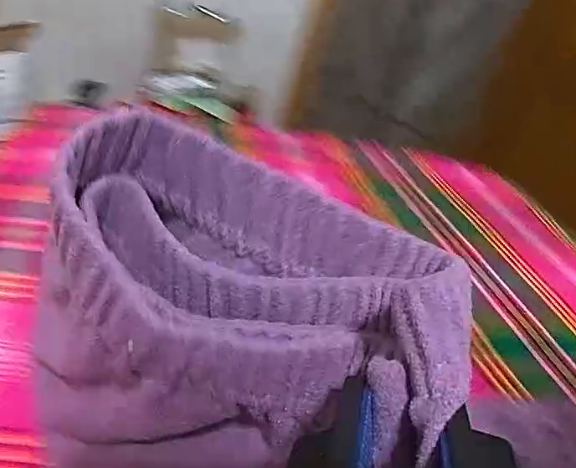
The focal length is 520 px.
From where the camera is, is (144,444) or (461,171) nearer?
(144,444)

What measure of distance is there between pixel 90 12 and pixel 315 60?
680 millimetres

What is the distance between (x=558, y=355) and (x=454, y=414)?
0.339 m

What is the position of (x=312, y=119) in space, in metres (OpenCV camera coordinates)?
(0.081, -0.413, 1.831)

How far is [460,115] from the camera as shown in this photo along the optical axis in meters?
1.930

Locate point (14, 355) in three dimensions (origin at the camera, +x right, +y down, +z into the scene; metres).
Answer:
(-0.162, 0.066, 0.262)

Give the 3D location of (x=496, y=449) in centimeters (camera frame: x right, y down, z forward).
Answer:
(3.7, 4.0, 8.2)

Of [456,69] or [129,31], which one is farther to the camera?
[456,69]

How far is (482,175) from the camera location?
0.774 m

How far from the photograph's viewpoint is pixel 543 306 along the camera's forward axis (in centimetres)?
44.2

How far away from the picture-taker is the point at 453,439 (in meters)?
0.087

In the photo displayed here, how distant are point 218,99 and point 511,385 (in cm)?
106.7

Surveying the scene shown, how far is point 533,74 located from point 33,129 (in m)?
1.634

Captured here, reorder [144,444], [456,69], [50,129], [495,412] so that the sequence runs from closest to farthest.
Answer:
1. [144,444]
2. [495,412]
3. [50,129]
4. [456,69]

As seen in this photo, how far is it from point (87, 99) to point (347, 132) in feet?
3.171

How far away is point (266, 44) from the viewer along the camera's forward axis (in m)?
1.412

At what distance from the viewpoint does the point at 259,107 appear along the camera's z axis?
1492 millimetres

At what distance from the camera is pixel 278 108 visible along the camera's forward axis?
4.939 ft

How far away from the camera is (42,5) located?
1232mm

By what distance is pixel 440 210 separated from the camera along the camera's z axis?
1.958 ft

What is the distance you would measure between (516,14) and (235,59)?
113.7 cm

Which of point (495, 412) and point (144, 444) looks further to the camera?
point (495, 412)

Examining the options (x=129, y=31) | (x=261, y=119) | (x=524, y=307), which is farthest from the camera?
(x=261, y=119)
